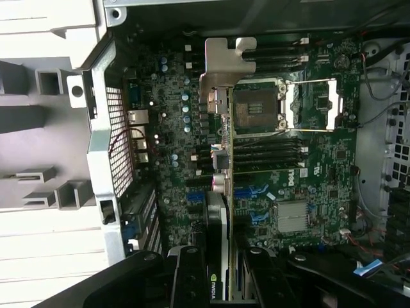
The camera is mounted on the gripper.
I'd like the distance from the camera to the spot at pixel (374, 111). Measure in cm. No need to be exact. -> The spot at pixel (374, 111) sits about 35 centimeters away.
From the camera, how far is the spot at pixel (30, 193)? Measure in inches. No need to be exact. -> Estimated at 14 inches.
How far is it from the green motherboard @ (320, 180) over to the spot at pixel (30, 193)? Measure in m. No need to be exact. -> Estimated: 0.42 meters.
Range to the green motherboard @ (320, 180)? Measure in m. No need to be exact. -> Maybe 0.36 meters.
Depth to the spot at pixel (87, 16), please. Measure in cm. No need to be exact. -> Depth: 17 centimeters.
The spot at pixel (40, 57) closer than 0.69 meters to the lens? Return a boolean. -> true
